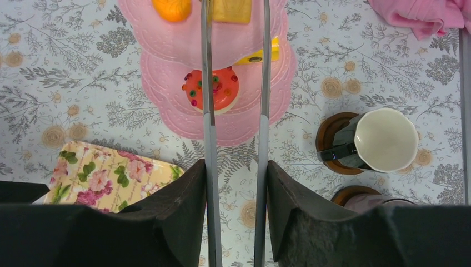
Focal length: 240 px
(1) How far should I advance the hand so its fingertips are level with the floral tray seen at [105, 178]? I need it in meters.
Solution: 0.120
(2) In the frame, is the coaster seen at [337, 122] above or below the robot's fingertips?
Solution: above
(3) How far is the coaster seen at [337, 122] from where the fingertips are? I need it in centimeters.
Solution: 32.2
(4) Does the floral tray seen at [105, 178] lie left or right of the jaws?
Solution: left
